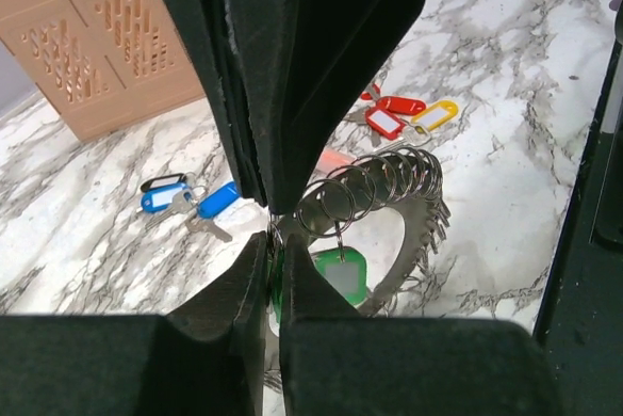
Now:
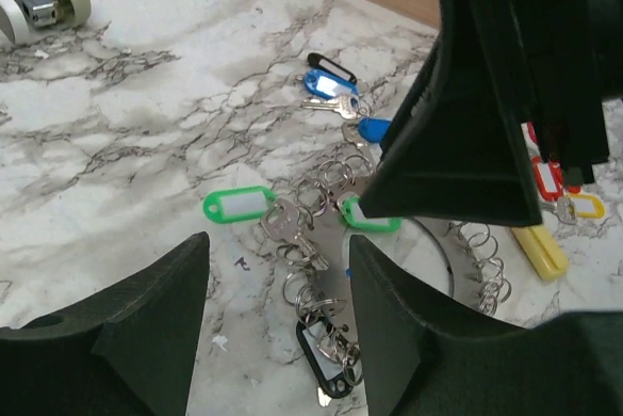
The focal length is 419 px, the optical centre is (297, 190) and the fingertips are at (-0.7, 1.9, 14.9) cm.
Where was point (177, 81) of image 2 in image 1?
[45, 285]
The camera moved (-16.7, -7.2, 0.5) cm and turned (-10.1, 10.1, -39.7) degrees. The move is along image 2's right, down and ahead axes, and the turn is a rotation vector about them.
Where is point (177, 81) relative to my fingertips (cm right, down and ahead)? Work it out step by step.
Same point in image 1: (45, 285)
Lens distortion: small
Corrected for the turn = (45, 285) rotated by (10.1, -10.1, 39.7) degrees = (-45, -14)
Disparity in x = -45 - 177 = -222 px
Pixels from centre = -45 - 297 = -342 px
Depth = (focal length * move right - pixels from centre * move ahead) / disparity = (419 * (-16.7) - (-342) * 0.5) / (-222) = (-6997.3 - (-171)) / (-222) = -6826.3 / (-222) = 30.7 cm
Right of the camera = (x - centre x) * depth / focal length = (177 - 297) * 30.7 / 419 = -8.8 cm
Down from the camera = (y - centre y) * depth / focal length = (81 - 190) * 30.7 / 419 = -8.0 cm
From the fingertips = (right, down, depth) - fingertips = (-8.8, -8.0, 30.7) - (-0.7, 1.9, 14.9) = (-8.1, -9.9, 15.8) cm
Between the fingers? no
